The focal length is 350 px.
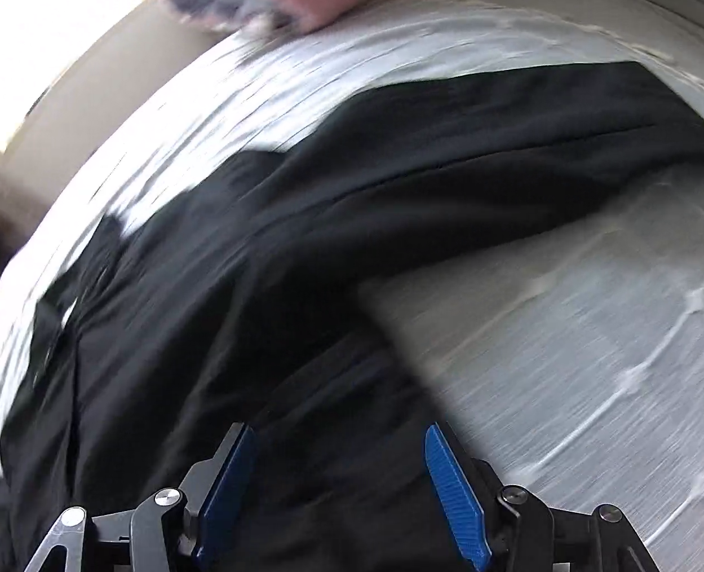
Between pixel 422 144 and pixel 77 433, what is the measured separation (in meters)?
0.379

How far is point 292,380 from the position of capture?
0.178m

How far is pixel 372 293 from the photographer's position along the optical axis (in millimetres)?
213

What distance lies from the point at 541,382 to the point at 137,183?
2.156 feet

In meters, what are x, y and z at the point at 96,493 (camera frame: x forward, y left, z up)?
(0.184, 0.206, -0.156)

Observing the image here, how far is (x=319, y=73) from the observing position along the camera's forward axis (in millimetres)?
434

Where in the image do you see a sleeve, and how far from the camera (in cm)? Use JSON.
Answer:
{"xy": [593, 117], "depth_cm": 19.7}

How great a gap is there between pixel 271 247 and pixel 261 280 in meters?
0.024

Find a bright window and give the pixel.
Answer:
(36, 38)

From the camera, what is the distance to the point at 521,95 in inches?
9.03

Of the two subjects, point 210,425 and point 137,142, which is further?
point 137,142

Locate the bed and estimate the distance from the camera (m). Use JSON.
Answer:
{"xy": [621, 394], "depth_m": 0.133}

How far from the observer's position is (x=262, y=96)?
1.540 ft

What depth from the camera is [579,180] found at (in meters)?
0.181

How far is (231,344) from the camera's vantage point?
0.197 m

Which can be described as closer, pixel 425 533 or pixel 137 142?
pixel 425 533

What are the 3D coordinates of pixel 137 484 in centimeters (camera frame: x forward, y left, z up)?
(18.6, 15.7, -13.8)

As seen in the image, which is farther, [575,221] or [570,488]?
[575,221]

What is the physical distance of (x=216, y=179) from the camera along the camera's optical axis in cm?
32.4

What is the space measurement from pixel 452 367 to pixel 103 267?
1.368ft
